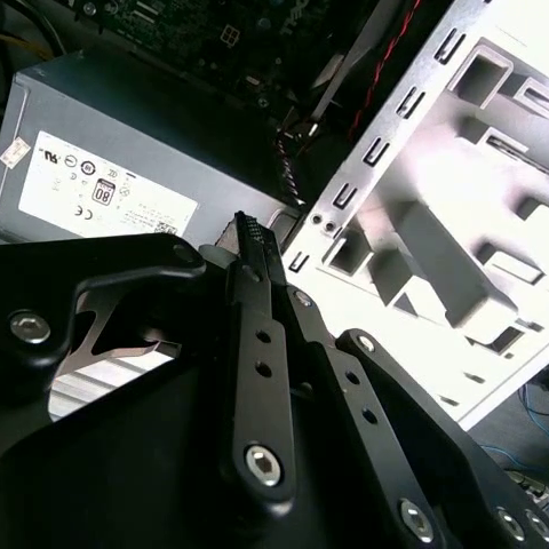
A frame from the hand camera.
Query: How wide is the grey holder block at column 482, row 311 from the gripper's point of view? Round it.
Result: around 3 cm
